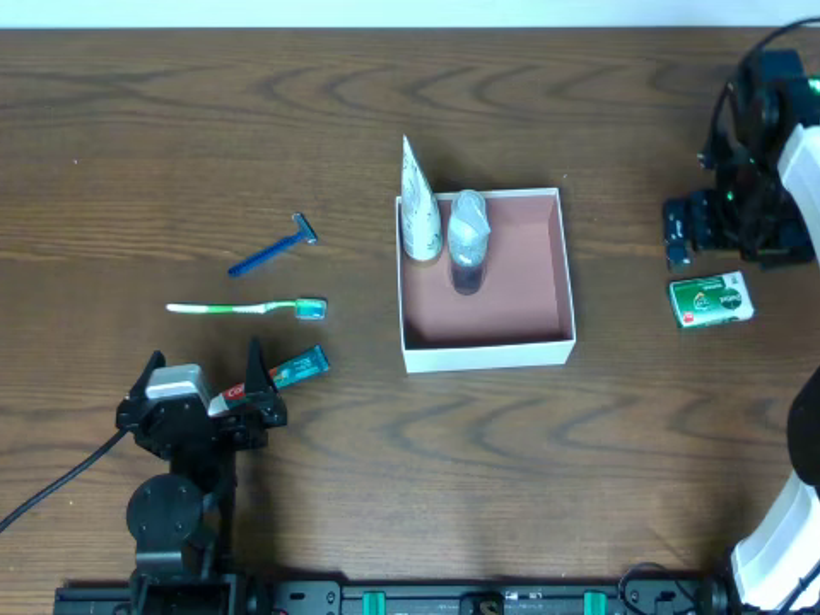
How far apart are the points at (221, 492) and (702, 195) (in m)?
0.529
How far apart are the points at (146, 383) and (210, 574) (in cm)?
19.3
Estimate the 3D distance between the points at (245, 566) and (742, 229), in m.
0.551
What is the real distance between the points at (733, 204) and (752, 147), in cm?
9.3
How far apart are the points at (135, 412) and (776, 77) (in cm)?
63.0
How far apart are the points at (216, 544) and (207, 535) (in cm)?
3.8
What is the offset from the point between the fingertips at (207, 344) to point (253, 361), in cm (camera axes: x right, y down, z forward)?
5.3, 1.4, -3.3
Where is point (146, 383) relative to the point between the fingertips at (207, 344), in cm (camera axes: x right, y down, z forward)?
-4.5, 3.4, -4.0
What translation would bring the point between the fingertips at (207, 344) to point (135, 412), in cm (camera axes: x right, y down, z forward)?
-4.6, 5.8, -6.3
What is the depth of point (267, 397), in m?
0.703
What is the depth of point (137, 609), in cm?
63.5
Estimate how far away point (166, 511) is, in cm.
59.0
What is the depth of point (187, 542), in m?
0.591
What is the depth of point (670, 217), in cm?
77.6
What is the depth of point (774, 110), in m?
0.592
